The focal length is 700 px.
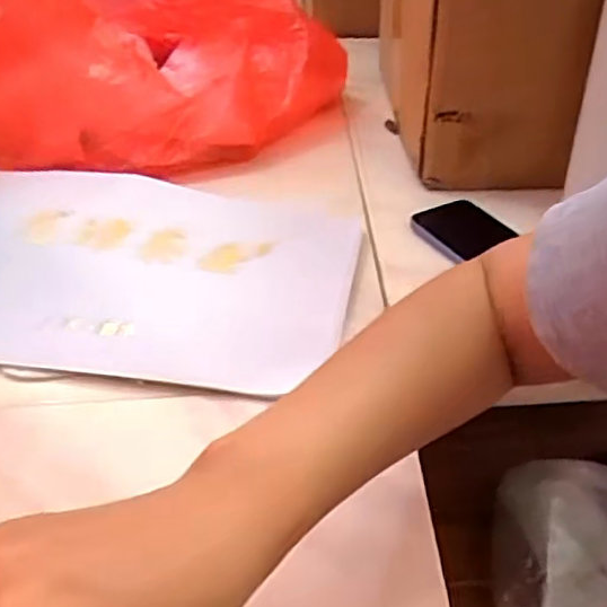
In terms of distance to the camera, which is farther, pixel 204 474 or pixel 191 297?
pixel 191 297

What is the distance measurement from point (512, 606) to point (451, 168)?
72.5 cm

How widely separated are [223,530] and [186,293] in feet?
1.085

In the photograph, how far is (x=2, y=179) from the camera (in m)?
0.665

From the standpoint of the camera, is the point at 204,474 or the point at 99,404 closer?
the point at 204,474

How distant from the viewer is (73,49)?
67.7cm

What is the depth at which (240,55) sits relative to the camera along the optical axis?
0.785 metres

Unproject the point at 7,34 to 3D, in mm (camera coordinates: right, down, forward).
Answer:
(-258, -238, 654)

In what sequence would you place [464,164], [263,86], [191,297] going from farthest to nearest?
[263,86] > [464,164] > [191,297]

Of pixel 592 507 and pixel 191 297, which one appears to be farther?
pixel 592 507

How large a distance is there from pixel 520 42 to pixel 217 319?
0.354 metres

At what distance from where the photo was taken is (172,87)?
0.732 m

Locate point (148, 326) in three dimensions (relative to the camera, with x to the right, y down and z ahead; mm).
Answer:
(-108, 16, 513)

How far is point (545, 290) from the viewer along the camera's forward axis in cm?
30.3

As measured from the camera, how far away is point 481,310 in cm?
34.0

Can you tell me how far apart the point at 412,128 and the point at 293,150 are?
0.136m

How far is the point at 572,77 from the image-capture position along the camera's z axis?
2.029 ft

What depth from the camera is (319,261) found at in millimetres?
593

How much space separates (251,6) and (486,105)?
332mm

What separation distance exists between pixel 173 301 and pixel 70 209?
149 millimetres

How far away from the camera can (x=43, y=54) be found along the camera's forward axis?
26.37 inches

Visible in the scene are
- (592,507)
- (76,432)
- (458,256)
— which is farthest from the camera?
(592,507)

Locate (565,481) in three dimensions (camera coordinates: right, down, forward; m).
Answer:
(0.447, 0.303, 1.147)
